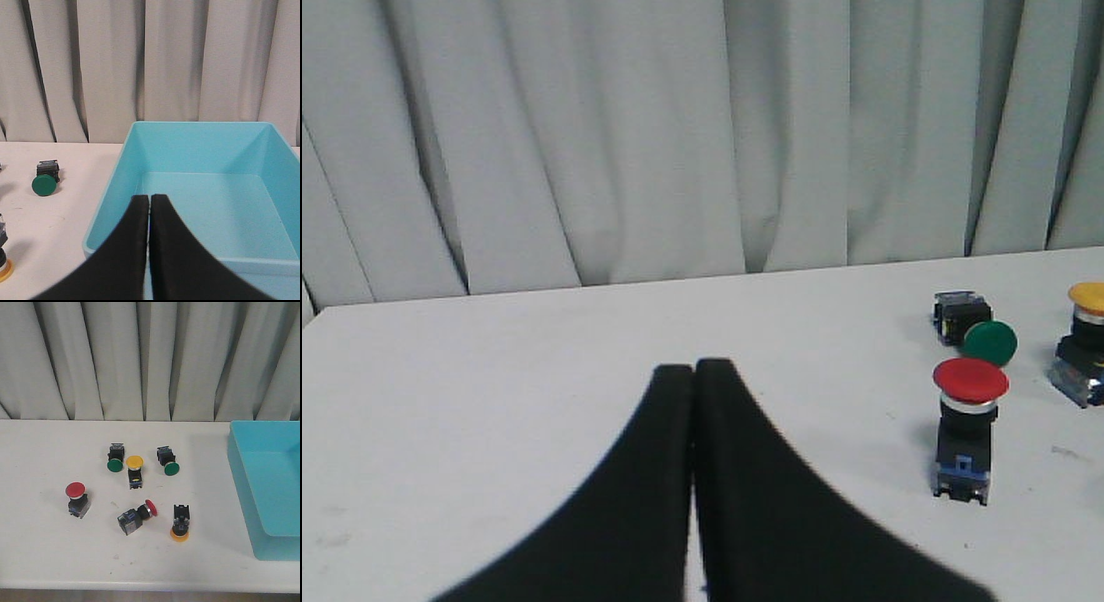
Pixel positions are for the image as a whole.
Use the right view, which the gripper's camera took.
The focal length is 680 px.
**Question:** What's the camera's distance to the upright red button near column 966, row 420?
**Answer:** About 398 mm

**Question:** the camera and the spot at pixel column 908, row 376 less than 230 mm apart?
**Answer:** No

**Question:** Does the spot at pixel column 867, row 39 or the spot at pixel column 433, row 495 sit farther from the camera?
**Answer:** The spot at pixel column 867, row 39

